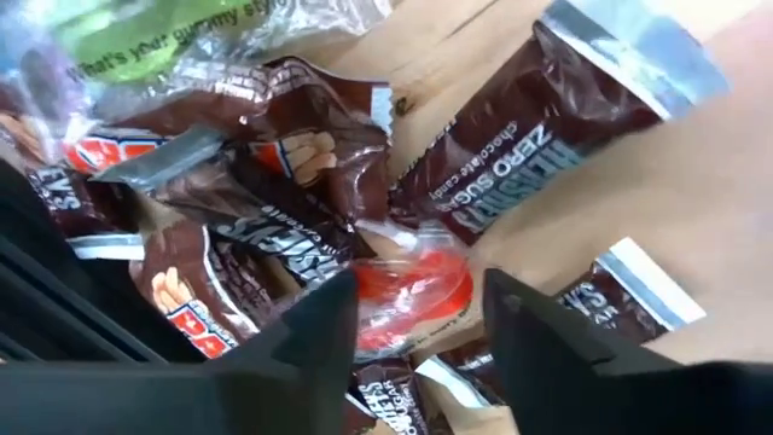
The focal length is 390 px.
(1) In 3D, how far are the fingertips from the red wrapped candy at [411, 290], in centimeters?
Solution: Looks like 0.7 centimeters.
